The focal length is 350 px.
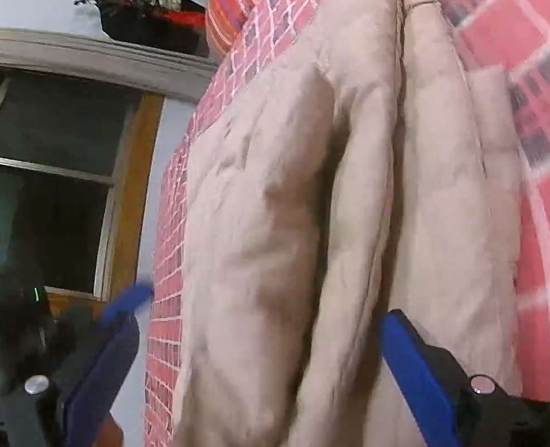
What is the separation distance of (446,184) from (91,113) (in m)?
2.27

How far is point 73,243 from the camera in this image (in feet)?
5.52

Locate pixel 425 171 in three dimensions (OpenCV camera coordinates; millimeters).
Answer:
(64, -22, 136)

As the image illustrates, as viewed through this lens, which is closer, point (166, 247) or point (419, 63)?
point (419, 63)

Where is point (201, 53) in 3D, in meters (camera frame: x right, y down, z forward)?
(-0.510, -1.208, 2.205)

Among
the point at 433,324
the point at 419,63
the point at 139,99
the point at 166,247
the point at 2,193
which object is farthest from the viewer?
the point at 139,99

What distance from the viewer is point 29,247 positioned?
156.1 cm

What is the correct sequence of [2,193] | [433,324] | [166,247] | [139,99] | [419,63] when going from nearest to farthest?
[433,324] < [419,63] < [166,247] < [2,193] < [139,99]

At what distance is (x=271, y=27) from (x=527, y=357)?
485mm

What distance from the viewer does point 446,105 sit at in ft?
0.44

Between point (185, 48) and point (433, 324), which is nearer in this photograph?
point (433, 324)

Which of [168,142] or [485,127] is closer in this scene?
[485,127]

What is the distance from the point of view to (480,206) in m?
0.11

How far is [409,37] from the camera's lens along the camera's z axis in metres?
0.16

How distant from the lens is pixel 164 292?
87.1 cm

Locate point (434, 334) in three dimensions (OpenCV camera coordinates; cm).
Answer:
(5.9, 4.1, 11.3)

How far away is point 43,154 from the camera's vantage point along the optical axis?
172.5 cm

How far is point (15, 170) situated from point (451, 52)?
88.07 inches

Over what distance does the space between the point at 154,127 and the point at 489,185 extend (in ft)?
7.02

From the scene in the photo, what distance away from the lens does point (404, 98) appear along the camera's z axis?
0.508 ft

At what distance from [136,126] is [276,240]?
82.47 inches

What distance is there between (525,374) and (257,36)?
0.54 meters

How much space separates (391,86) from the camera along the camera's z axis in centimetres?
14.8
